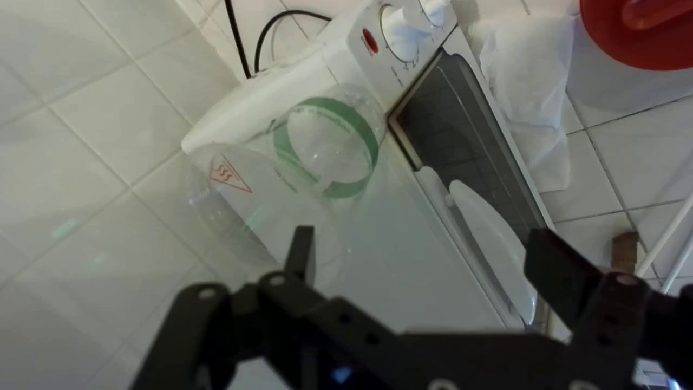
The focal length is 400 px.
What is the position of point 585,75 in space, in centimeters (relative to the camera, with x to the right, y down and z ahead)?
(22.3, -11.3, 37.2)

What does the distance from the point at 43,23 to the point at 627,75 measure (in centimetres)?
57.7

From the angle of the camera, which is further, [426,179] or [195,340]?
[426,179]

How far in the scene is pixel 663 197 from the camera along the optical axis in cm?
41.2

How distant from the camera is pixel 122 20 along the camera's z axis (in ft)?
1.564

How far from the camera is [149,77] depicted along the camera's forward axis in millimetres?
483

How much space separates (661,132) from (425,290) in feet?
0.887

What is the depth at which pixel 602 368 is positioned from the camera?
0.074 m

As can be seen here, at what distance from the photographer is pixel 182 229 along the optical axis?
467 millimetres

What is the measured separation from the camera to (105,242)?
1.340 ft

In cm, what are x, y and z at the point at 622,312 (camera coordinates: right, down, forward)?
(6.4, 2.8, 9.3)

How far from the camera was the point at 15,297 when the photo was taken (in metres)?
0.352

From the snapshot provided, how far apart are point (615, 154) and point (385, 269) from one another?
0.268 m

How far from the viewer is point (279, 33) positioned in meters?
0.500

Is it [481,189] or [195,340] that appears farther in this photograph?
[481,189]

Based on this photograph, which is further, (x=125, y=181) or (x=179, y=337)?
(x=125, y=181)

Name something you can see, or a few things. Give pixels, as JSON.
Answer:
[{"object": "clear cup", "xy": [354, 122]}]

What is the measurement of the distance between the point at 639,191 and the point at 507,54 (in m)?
0.207
